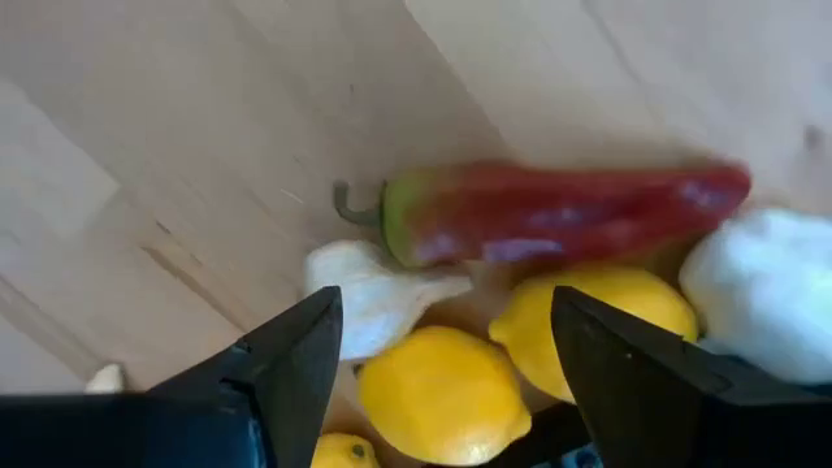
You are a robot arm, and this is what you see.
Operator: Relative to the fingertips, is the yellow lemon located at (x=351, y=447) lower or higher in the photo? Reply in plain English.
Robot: The yellow lemon located at (x=351, y=447) is lower in the photo.
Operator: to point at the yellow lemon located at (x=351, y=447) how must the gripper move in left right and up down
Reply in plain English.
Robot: Lining the jaws up with the yellow lemon located at (x=351, y=447) requires a translation of 1.7 inches left and 4.5 inches down.
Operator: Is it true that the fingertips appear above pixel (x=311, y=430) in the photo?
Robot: Yes.
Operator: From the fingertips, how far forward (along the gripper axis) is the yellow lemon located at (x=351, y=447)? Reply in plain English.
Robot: The axial distance from the jaws to the yellow lemon located at (x=351, y=447) is 2.4 inches.
